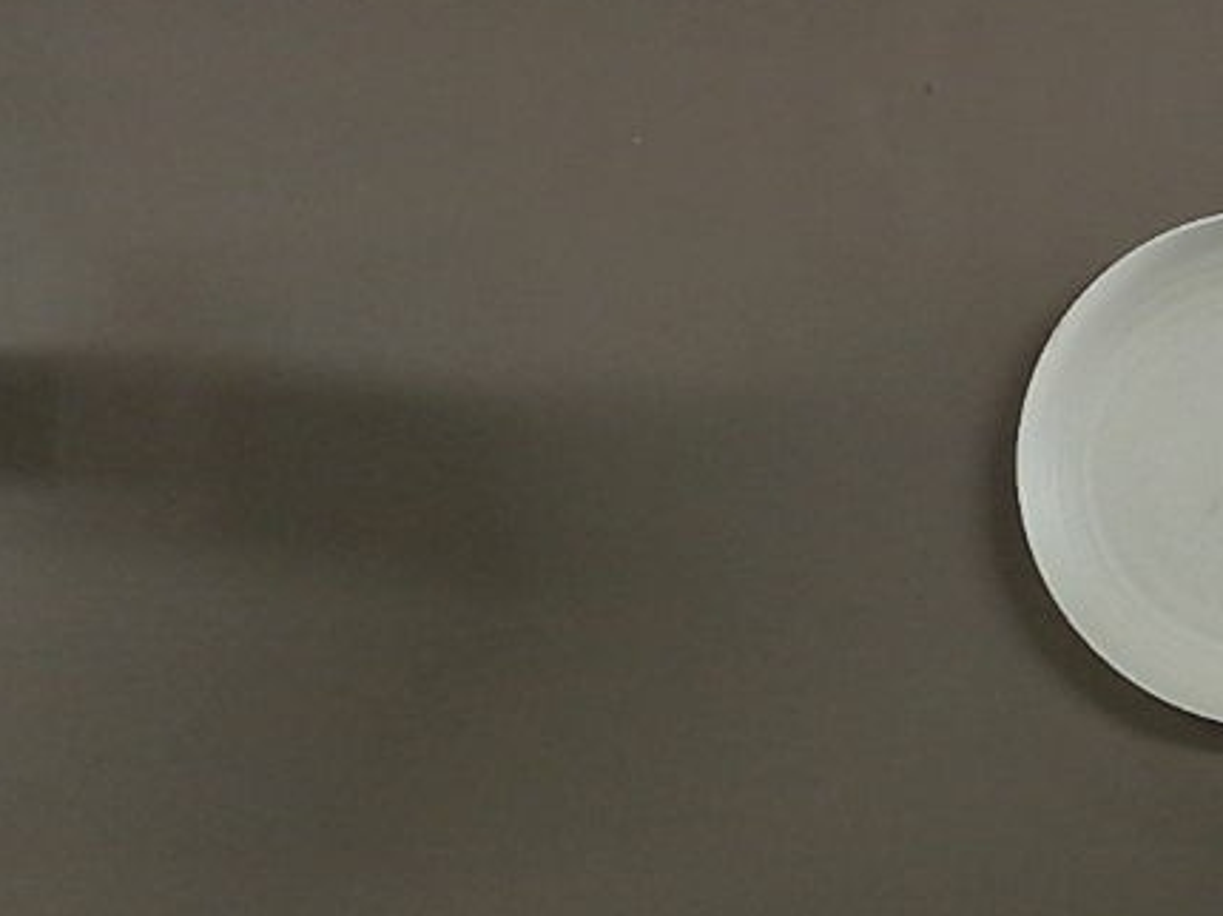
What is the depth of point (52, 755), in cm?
84.1
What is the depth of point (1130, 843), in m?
0.84
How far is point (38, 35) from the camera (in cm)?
87.9
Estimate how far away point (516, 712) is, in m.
0.85
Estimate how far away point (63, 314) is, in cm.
86.3
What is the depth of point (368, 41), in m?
0.89
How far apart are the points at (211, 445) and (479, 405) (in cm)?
11.8
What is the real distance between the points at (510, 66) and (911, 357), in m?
0.22
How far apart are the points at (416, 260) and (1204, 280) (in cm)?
35.2
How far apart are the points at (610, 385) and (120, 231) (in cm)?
23.1
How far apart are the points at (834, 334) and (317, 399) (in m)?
0.23
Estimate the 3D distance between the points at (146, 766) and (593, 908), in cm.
20.3
